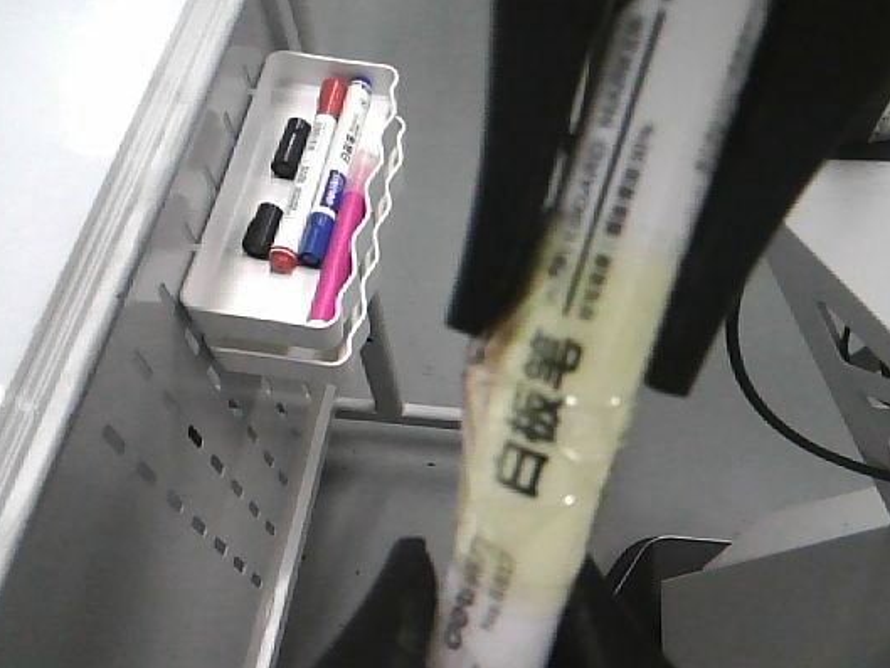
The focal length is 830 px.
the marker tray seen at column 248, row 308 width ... 9.5 centimeters
